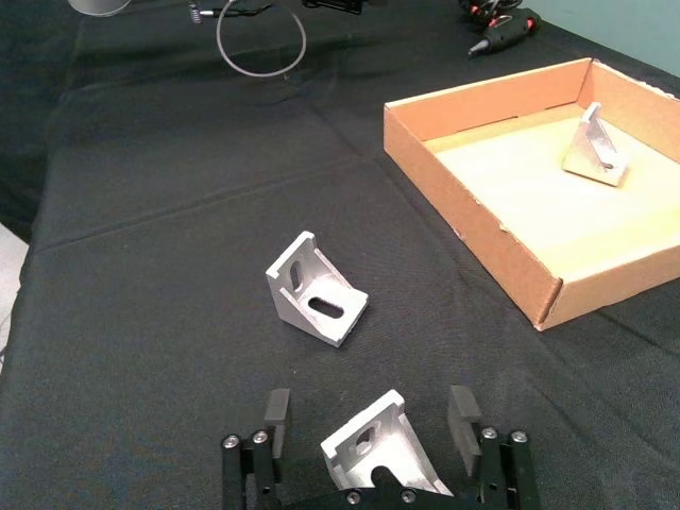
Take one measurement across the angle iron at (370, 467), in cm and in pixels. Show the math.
Actual span ≈ 3.7 cm
Endpoints: (336, 486), (419, 443)
Apparent span = sqrt((419 - 336)^2 + (486 - 443)^2) = 93 px
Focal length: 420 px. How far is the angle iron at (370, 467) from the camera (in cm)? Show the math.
Depth = focal length * actual span / apparent span = 420 * 3.7 / 93 = 16.7 cm
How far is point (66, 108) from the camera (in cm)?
43.5
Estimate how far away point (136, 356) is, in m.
0.23
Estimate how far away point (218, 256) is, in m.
0.28
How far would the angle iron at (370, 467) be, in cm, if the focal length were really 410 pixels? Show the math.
Depth = focal length * actual span / apparent span = 410 * 3.7 / 93 = 16.3 cm
